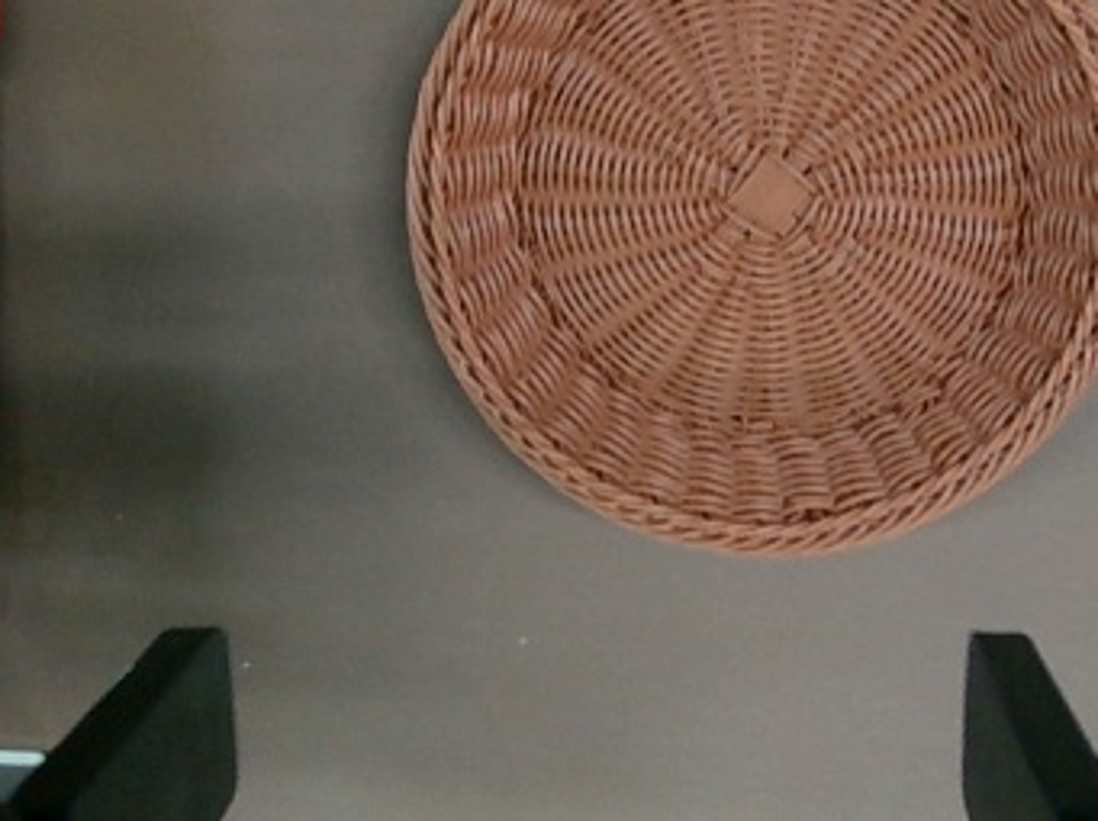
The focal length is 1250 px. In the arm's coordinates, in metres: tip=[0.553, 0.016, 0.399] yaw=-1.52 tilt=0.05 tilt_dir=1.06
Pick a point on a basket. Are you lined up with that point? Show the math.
Basket: pixel (774, 188)
Spot straight below the gripper: (702, 247)
Offset right in the image ≈ 0.031 m
Offset up in the image ≈ 0.025 m
Image right, in the arm's axes = (cos(yaw), sin(yaw)) = (cos(-1.52), sin(-1.52)) = (0.051, -0.999)
Image up, in the arm's axes = (-sin(yaw), cos(yaw)) = (0.999, 0.051)
Move = offset right × image right + offset up × image up = 0.031 × (0.051, -0.999) + 0.025 × (0.999, 0.051) = (0.027, -0.030) m
Goal = tip + move = (0.553, 0.016) + (0.027, -0.030) = (0.580, -0.014) m
Length of the move = √(0.027² + (-0.030)²) = 0.040 m
Lined up (within 0.02 m)? 0.040 ≥ 0.02, so no
